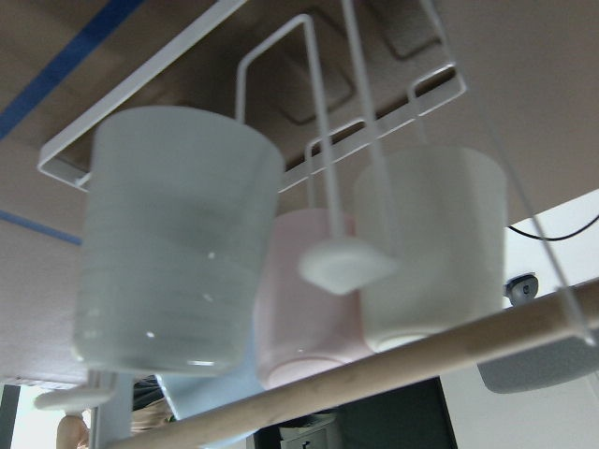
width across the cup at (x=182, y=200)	0.065 m
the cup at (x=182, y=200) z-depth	0.145 m
